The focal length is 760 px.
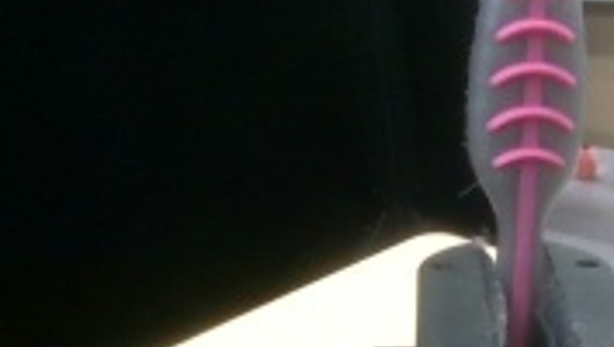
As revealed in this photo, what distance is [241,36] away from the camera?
4.489ft

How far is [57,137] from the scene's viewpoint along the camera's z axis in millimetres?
1212

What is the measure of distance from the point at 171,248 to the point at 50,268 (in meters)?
0.20

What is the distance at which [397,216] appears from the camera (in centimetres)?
152.9

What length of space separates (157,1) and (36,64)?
0.699ft

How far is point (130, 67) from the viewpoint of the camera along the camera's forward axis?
4.156ft

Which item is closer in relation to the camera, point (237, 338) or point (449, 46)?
point (237, 338)

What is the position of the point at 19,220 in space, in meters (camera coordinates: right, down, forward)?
(-0.414, 0.074, 1.193)

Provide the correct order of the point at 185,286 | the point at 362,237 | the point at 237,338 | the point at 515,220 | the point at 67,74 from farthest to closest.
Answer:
1. the point at 362,237
2. the point at 185,286
3. the point at 67,74
4. the point at 237,338
5. the point at 515,220

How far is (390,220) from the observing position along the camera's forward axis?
5.030 ft

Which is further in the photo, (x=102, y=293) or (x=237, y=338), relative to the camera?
(x=102, y=293)

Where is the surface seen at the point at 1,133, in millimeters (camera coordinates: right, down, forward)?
(-422, -51, 1166)

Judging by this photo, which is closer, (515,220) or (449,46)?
(515,220)

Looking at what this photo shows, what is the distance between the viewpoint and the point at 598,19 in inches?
62.88

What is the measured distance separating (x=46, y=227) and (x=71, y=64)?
0.808 feet

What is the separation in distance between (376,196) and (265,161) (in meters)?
0.25

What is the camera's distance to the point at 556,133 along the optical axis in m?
0.09

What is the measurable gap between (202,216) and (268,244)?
0.15 metres

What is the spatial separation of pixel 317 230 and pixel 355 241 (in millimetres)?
102

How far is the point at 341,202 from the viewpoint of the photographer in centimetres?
154.8

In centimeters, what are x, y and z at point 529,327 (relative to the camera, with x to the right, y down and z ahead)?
(2.7, 1.9, 9.0)

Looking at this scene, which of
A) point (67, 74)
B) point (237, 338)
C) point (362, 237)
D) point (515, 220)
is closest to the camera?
point (515, 220)

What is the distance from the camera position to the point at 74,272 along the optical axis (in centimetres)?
125.5
